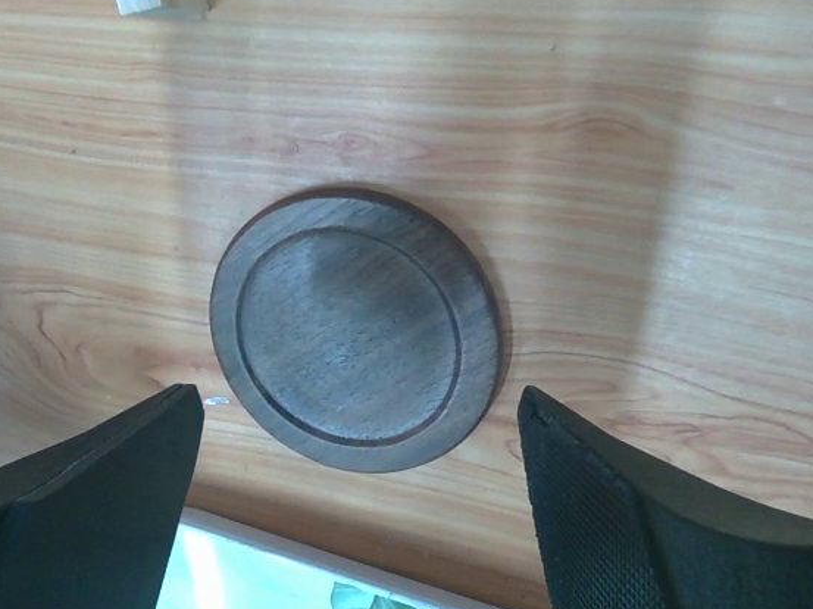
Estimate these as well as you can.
Which side of the photo is the leaf-patterned tray at pixel (272,606) not on, right or left?
Right
From the point of view of a person staring straight into this camera, is the leaf-patterned tray at pixel (272,606) toward their left or right?
Right
